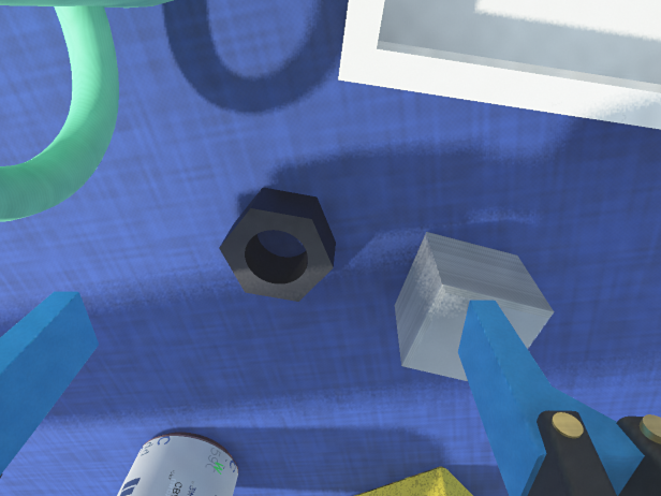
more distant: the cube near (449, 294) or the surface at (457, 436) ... surface at (457, 436)
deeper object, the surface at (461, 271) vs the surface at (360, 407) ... surface at (360, 407)
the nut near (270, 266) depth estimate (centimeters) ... 14
